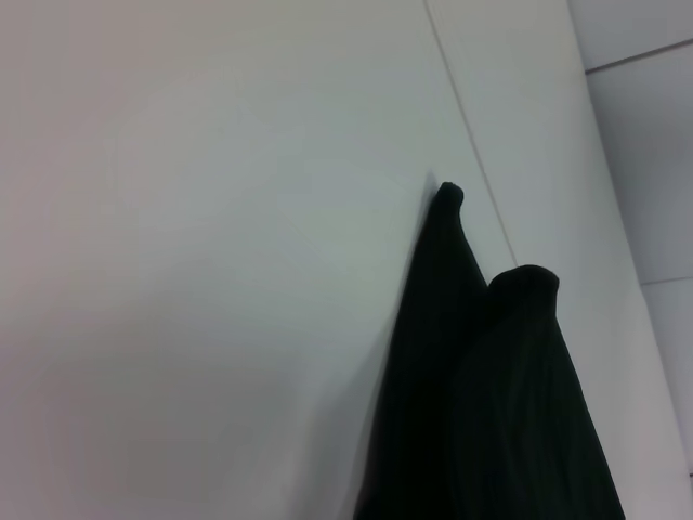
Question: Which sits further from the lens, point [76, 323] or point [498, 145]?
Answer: point [498, 145]

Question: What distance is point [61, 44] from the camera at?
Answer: about 13.0 centimetres

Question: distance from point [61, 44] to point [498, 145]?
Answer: about 33.1 centimetres

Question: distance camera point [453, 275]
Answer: about 29.1 centimetres

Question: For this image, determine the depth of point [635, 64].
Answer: about 86.7 centimetres

